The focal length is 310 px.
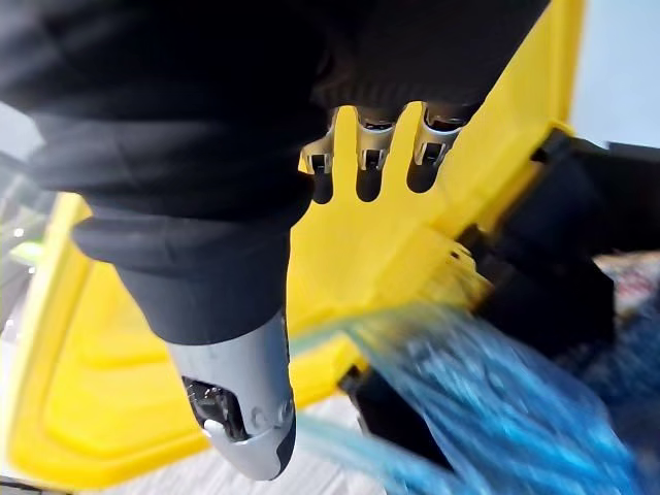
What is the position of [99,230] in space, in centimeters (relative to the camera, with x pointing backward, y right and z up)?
(-6.1, -4.4, 0.5)

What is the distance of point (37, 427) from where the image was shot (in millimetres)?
193

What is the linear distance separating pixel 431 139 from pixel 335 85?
0.088 meters

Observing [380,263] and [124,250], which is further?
[380,263]

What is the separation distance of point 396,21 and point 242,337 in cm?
7.4

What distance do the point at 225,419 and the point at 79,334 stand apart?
163 millimetres

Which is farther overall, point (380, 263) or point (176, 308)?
point (380, 263)

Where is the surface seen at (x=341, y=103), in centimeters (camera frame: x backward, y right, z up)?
(-8.5, 0.5, 4.2)

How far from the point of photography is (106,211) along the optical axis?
60 mm

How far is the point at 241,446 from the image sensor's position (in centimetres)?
8.7

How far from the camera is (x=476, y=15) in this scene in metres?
0.060

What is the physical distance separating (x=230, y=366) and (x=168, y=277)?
1.13 inches

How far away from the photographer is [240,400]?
0.083m

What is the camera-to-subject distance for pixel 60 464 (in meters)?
0.209

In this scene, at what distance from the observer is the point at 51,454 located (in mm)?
204

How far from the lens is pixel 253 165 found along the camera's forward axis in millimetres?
52

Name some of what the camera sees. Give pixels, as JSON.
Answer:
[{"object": "blue bag", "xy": [495, 403]}, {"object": "lid", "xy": [360, 257]}]

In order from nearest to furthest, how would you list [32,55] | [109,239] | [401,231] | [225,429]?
[32,55] → [109,239] → [225,429] → [401,231]
